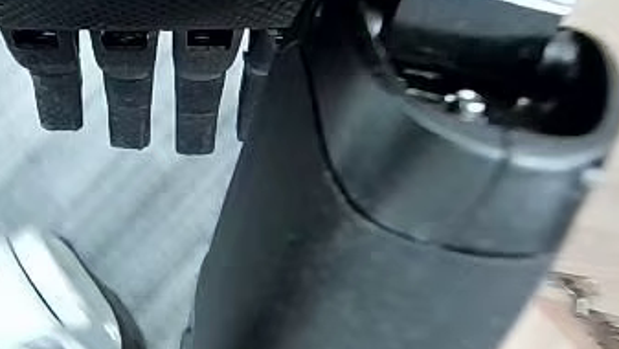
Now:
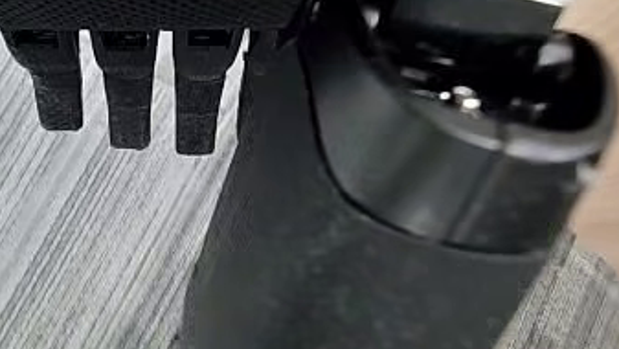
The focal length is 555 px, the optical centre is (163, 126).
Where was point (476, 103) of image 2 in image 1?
on the gripper
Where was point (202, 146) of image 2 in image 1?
on the gripper
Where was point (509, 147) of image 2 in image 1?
on the gripper
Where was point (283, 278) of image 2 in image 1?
on the gripper
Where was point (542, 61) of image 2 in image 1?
on the gripper
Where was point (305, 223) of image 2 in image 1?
on the gripper
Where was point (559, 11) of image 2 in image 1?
on the gripper
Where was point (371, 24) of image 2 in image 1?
on the gripper
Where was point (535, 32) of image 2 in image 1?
on the gripper
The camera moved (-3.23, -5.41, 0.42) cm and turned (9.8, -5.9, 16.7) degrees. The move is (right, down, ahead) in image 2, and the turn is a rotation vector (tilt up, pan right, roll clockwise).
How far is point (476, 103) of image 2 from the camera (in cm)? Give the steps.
Same point in image 1: it moves with the camera, so can't triangulate
Depth by eye ≈ 5.4 cm
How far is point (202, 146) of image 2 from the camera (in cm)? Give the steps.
Same point in image 1: it moves with the camera, so can't triangulate
Depth by eye ≈ 17.4 cm
